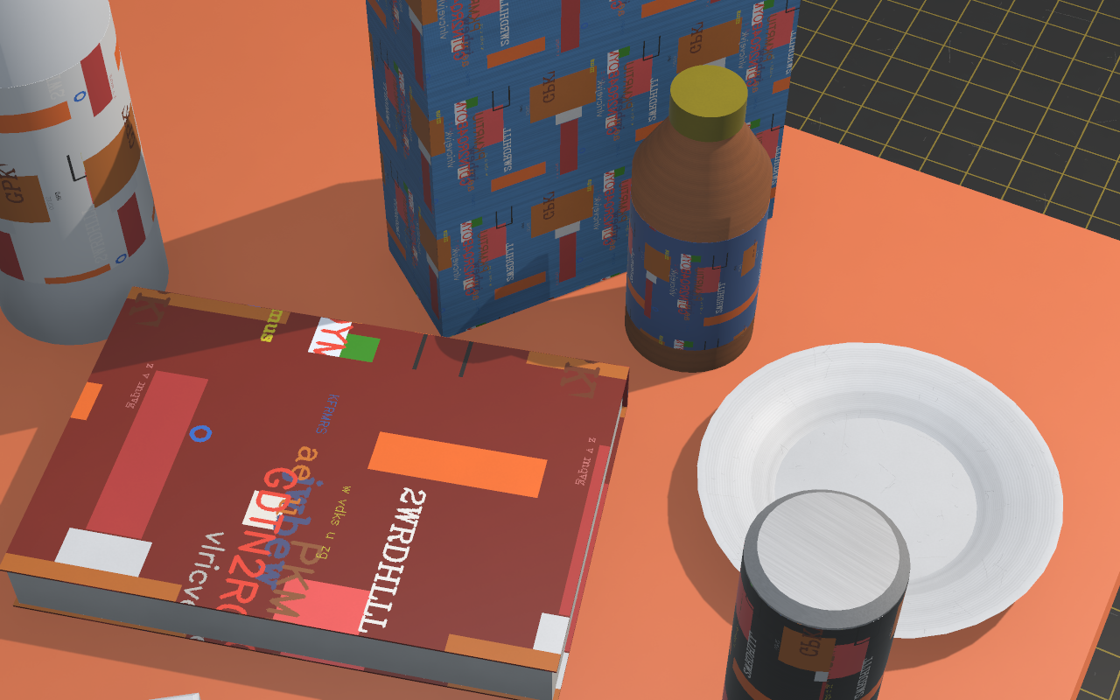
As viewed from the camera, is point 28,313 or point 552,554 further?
point 28,313

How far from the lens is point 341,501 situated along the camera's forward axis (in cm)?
74.2

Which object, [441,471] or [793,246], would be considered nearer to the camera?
[441,471]

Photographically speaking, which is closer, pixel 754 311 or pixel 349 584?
pixel 349 584

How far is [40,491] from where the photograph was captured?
74.5 cm

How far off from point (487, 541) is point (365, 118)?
27.5 centimetres

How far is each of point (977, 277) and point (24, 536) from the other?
42.8 centimetres

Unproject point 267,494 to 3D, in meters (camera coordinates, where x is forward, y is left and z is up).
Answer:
(0.744, 0.115, -0.057)

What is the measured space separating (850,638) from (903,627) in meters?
0.136

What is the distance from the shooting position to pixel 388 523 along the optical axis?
73.6 centimetres

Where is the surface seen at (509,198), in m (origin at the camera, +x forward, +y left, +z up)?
(0.784, 0.021, 0.063)

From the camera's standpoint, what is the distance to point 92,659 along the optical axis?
2.385 ft

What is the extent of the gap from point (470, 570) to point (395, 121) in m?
0.189

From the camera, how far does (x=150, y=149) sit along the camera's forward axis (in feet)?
2.976

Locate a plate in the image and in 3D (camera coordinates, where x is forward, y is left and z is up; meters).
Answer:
[899, 460], at (0.785, -0.141, -0.046)

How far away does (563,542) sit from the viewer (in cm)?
73.1

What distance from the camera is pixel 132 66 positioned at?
945 millimetres

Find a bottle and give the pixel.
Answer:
(697, 227)

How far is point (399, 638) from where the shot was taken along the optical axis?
703mm
